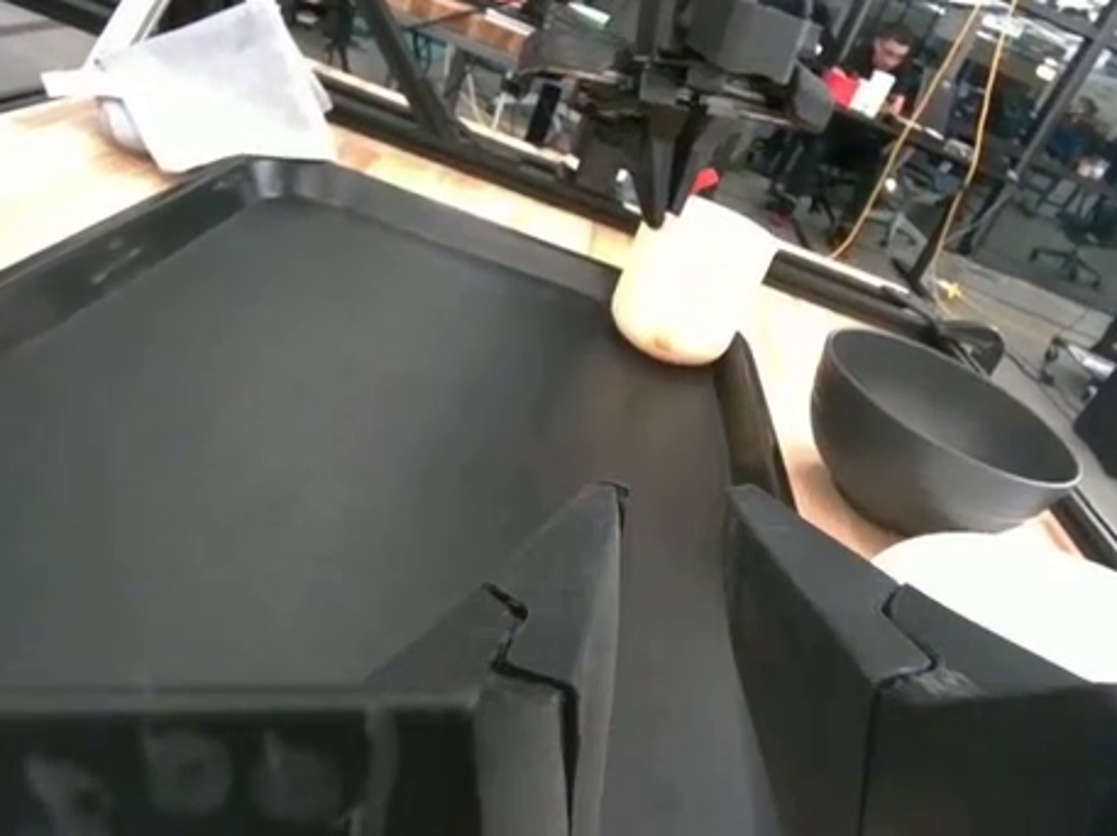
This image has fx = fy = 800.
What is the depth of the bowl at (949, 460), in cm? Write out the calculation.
Actual size ~ 12.7 cm
Opposite edges: (815, 392), (1044, 507)
Size in the image = sqrt((1044 - 815)**2 + (507 - 392)**2) = 256 px
Depth = focal length * actual size / size in the image = 800 * 12.7 / 256 = 39.7 cm
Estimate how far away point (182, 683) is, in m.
0.224
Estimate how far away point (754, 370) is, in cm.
51.7
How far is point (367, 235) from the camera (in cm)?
52.2
